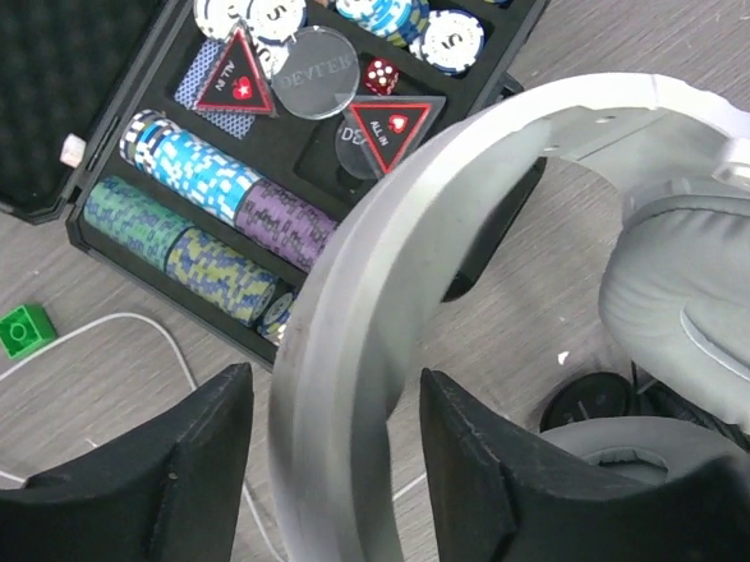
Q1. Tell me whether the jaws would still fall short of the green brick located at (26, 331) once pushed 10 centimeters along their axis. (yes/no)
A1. Yes.

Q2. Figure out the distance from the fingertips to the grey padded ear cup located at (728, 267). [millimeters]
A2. 106

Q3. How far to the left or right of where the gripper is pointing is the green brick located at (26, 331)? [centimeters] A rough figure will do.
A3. left: 24

